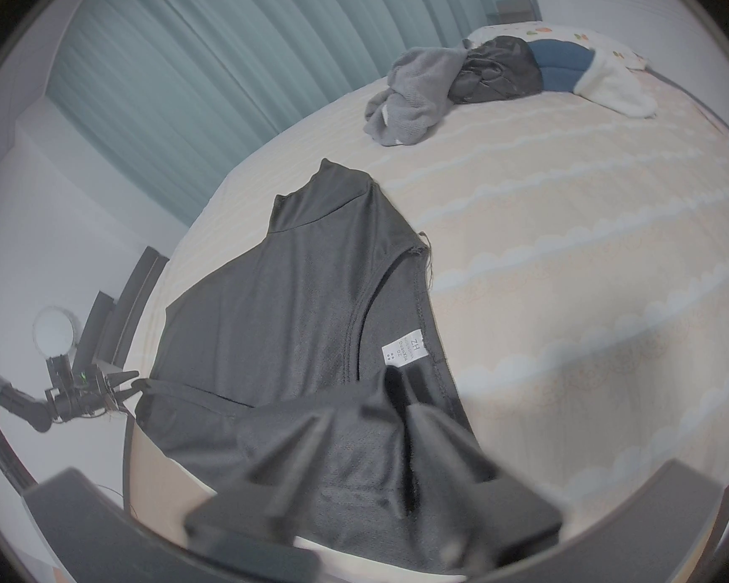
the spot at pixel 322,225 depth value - 26.7 centimetres.
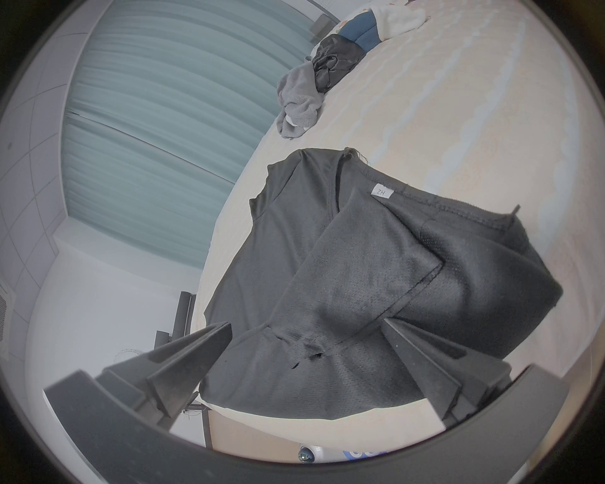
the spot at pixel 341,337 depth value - 10.7 centimetres.
